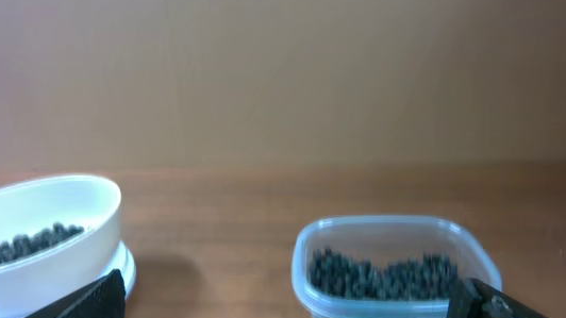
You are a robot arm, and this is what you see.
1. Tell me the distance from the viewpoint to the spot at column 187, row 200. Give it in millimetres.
542 mm.
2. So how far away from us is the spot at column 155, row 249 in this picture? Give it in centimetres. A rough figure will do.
43 cm.
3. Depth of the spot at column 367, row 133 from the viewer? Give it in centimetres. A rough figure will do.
61 cm.
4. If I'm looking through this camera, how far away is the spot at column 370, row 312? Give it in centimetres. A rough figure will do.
24 cm.
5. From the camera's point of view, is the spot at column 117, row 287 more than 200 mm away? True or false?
False.
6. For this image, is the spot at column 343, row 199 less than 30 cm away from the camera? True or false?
False.
